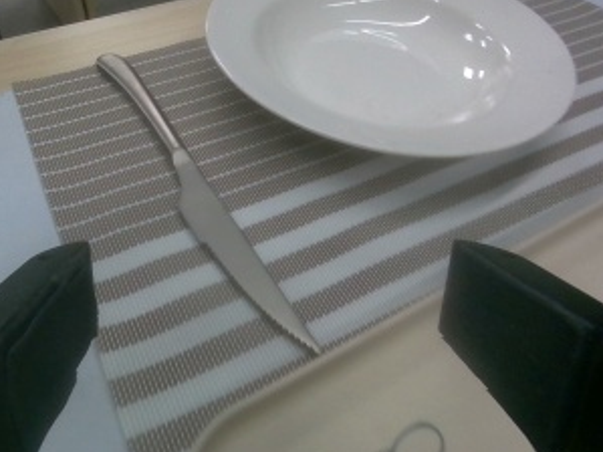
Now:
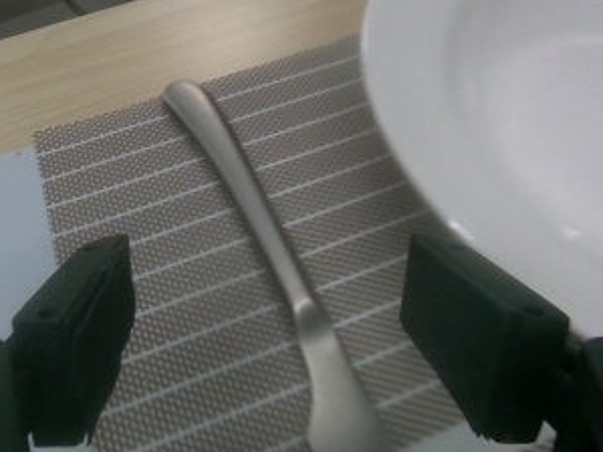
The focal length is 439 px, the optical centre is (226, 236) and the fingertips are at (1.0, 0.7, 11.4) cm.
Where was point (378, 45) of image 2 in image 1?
[215, 26]
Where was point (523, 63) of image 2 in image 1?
[303, 45]
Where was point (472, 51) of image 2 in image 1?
[271, 36]
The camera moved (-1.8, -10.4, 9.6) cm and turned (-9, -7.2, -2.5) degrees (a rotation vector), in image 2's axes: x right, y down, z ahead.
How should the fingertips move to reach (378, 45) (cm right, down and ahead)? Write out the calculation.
Match in image 1: (215, 26)
Lens distortion: small
Corrected for the turn = (215, 26) rotated by (9, 7.2, 2.5) degrees = (284, -67)
Parallax in y = -67 − 45 = -112 px
Pixels from centre = -67 − 236 = -303 px
Depth = (focal length × move down − pixels from centre × move ahead) ÷ parallax = (439 × (-10.4) − (-303) × 9.6) ÷ (-112) = (-4565.6 − (-2908.8)) ÷ (-112) = -1656.8 ÷ (-112) = 14.8 cm
Right of the camera = (x − centre x) × depth ÷ focal length = (378 − 226) × 14.8 ÷ 439 = 5.1 cm
Down from the camera = (y − centre y) × depth ÷ focal length = (45 − 236) × 14.8 ÷ 439 = -6.4 cm
Offset = (right, down, depth) − fingertips = (5.1, -6.4, 14.8) − (1.0, 0.7, 11.4) = (4.1, -7.1, 3.4) cm
If I closed now, would that point be between the fingertips? no
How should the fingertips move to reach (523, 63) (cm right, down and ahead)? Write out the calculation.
Match in image 1: (303, 45)
Lens distortion: small
Corrected for the turn = (303, 45) rotated by (9, 7.2, 2.5) degrees = (382, -47)
Parallax in x = 382 − 523 = -141 px
Pixels from centre = 382 − 226 = 156 px
Depth = (focal length × move right − pixels from centre × move ahead) ÷ parallax = (439 × (-1.8) − 156 × 9.6) ÷ (-141) = (-790.2 − 1497.6) ÷ (-141) = -2287.8 ÷ (-141) = 16.2 cm
Right of the camera ≈ 11.1 cm
Down from the camera ≈ -6.5 cm
Offset = (right, down, depth) − fingertips = (11.1, -6.5, 16.2) − (1.0, 0.7, 11.4) = (10.1, -7.2, 4.8) cm
If I closed now, would that point be between the fingertips? no
